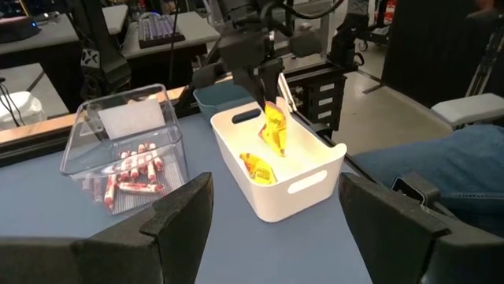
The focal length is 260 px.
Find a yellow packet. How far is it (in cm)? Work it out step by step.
Pixel: (274, 129)
Edges: (273, 103), (273, 150)
Size in pixels = 150 - 103 = 47 px
True size ~ 6.8 cm
Distance from the camera = focal length * true size / size in pixels = 260 * 6.8 / 47 = 37.6 cm
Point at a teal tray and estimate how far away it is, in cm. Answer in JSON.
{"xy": [220, 96], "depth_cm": 59.0}
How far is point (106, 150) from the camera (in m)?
0.500
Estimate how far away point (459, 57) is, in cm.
167.8
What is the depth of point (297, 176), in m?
0.302
